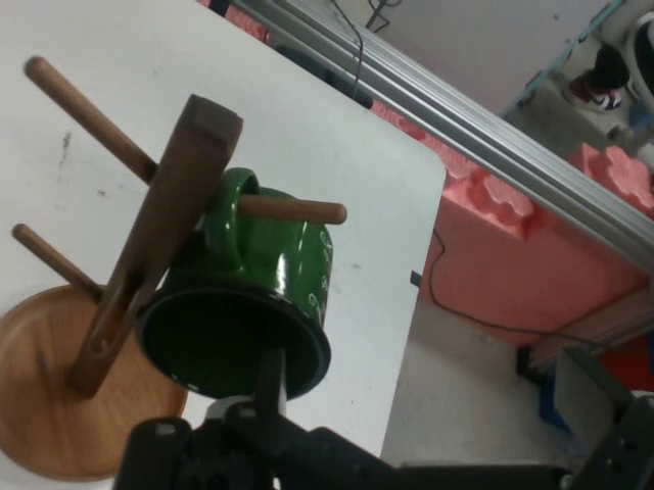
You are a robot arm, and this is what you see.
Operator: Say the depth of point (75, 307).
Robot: roughly 48.7 cm
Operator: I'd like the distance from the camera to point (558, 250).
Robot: roughly 121.7 cm
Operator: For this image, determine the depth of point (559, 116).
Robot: roughly 205.2 cm
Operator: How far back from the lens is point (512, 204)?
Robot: roughly 120.5 cm
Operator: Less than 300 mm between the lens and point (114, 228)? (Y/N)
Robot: N
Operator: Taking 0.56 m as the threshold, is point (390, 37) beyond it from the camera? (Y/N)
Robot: Y
